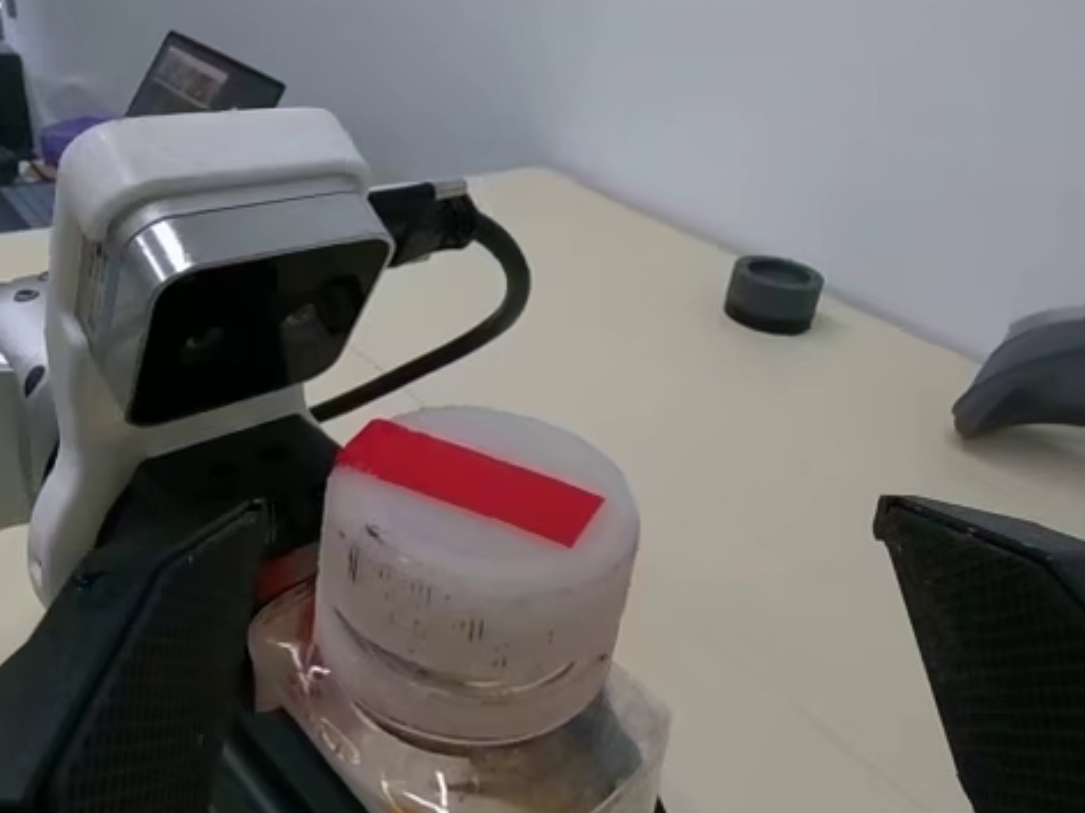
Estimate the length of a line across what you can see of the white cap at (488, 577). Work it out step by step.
Real size ≈ 4.0 cm
Endpoints: (322, 550), (624, 600)
Size in the image = sqrt((624 - 322)^2 + (600 - 550)^2) = 306 px
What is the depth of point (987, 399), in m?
0.500
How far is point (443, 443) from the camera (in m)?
0.126
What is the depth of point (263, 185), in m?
0.138
